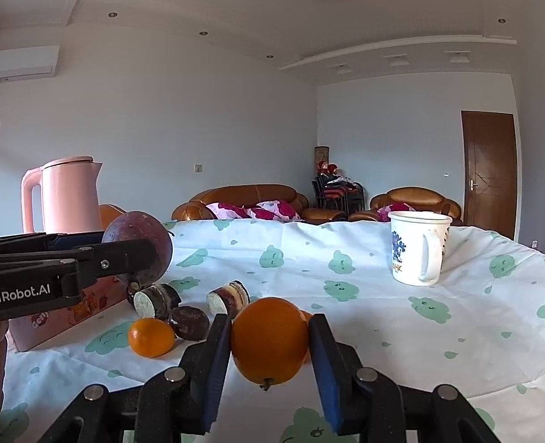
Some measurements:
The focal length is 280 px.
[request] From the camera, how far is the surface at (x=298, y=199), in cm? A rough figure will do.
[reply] 394 centimeters
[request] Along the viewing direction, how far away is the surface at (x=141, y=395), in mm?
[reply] 60 millimeters
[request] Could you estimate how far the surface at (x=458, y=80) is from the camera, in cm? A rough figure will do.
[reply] 314 centimeters
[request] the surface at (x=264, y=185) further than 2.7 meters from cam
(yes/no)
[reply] yes
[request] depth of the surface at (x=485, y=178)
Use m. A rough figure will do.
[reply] 3.15 meters
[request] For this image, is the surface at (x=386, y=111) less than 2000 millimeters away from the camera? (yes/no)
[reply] no
